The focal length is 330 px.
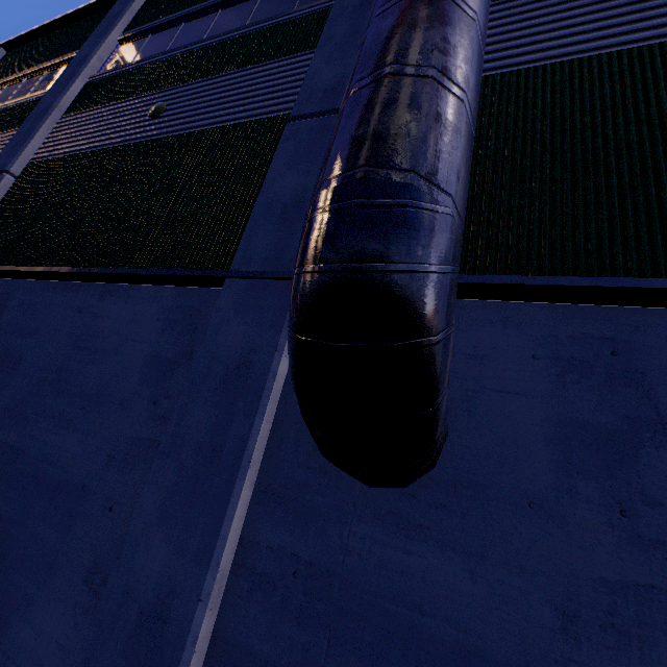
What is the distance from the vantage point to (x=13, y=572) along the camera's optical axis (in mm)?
3289

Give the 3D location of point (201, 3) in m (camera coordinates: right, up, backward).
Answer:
(-3.20, 8.00, -8.09)

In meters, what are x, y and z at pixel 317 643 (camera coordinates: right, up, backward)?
(-0.11, -2.11, -2.27)

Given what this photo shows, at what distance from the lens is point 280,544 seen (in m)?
2.60

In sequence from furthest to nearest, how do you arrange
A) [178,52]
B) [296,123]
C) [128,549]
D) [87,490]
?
[178,52], [296,123], [87,490], [128,549]

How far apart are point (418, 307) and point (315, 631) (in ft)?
7.68

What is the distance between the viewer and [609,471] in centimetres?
214

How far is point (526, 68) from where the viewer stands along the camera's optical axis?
149 inches

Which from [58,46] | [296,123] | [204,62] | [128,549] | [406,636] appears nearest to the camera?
[406,636]

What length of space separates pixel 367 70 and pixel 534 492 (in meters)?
2.98

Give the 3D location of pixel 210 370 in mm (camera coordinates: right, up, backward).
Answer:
(-1198, -359, -3236)

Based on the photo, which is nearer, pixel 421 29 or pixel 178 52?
pixel 421 29

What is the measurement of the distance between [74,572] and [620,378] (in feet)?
15.8

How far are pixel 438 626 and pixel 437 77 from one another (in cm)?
338

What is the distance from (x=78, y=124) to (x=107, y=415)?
7.50 meters

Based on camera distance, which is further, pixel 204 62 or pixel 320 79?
pixel 204 62

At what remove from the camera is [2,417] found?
4285mm

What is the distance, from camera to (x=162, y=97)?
262 inches

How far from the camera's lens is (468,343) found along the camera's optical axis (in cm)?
275

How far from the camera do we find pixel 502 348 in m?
2.65

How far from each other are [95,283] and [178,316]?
73.0 inches

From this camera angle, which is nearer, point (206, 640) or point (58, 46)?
point (206, 640)

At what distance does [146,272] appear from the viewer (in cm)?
410
